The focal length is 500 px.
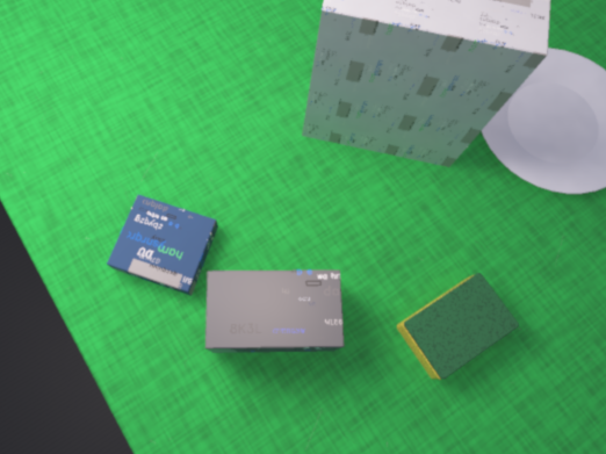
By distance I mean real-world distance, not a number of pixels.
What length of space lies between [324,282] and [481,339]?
0.557 ft

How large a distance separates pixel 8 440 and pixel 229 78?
1147 millimetres

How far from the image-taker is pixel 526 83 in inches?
24.62

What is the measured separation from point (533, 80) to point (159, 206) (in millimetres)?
476

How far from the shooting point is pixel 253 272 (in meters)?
0.460

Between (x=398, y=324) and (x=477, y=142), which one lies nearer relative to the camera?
(x=398, y=324)

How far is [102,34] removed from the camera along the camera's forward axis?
0.608 meters

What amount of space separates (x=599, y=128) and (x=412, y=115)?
271mm

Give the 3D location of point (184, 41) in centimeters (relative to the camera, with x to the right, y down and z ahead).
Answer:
(-14.9, -23.3, 61.3)

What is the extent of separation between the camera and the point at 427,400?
51.1 centimetres

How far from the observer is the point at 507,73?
416 millimetres

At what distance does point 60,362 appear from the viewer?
1.283 meters

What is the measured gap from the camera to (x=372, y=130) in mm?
544

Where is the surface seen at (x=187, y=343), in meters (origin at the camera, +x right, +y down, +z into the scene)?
(-0.119, 0.119, 0.508)

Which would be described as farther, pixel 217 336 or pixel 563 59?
pixel 563 59

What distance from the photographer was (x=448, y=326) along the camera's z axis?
19.73 inches

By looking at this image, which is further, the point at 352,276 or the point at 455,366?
the point at 352,276
